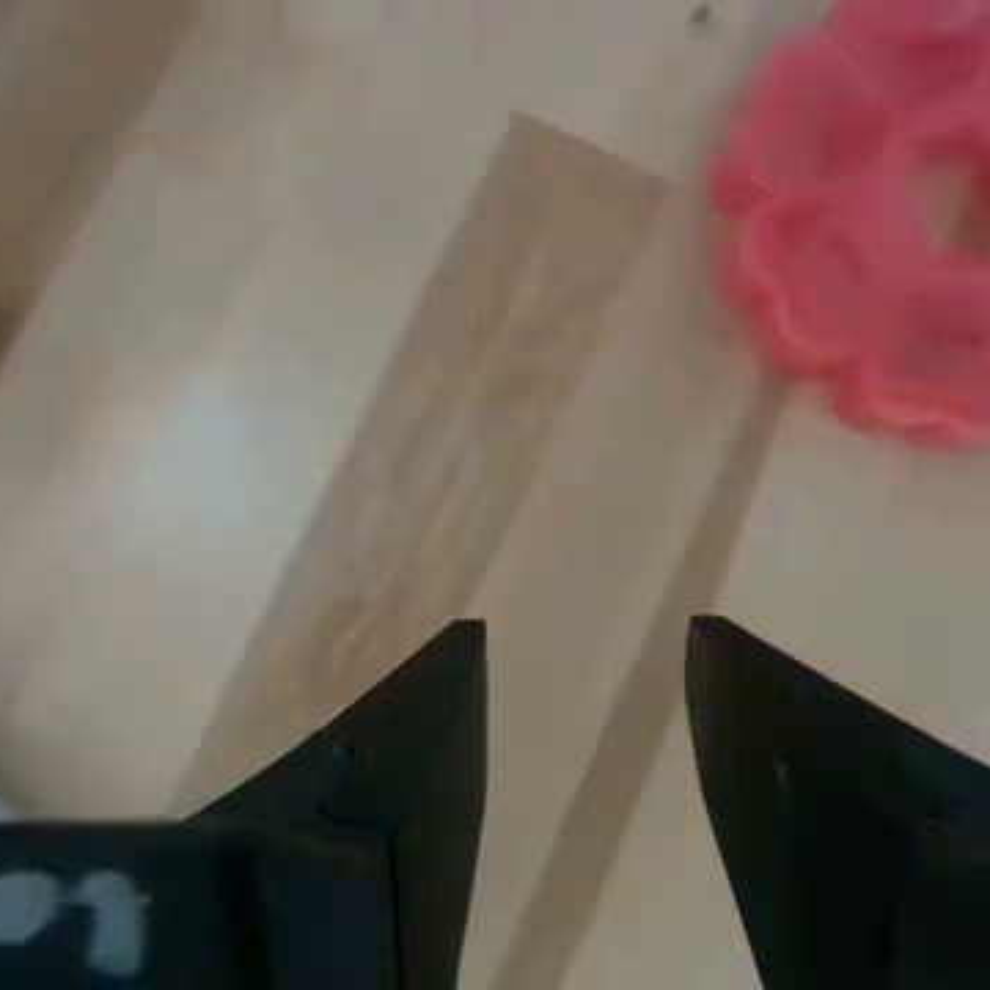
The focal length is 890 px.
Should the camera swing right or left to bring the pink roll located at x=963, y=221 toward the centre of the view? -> Right.
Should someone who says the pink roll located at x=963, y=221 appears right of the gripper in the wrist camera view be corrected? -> No.
